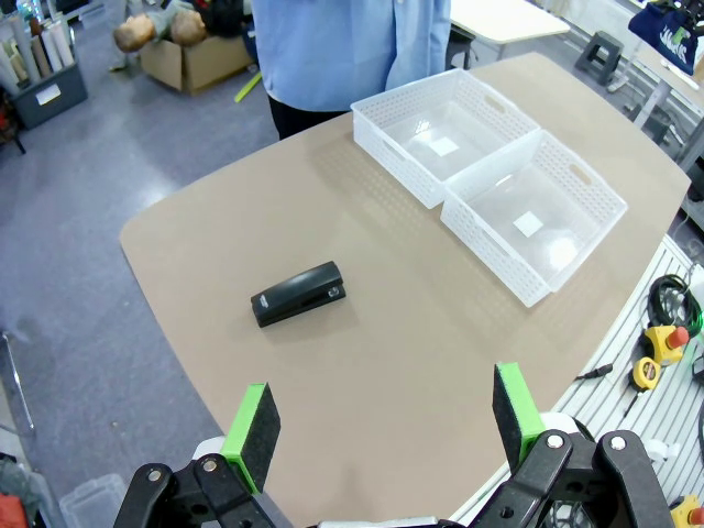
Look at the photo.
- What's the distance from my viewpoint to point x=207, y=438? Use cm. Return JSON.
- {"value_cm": 121.6}
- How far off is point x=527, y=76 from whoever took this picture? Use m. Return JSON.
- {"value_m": 0.902}
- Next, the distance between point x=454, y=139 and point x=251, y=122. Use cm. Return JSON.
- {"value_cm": 161.8}
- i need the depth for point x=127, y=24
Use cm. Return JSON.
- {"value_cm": 163.0}
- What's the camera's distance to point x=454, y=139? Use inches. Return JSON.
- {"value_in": 28.1}
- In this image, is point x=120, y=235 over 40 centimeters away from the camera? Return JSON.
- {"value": true}
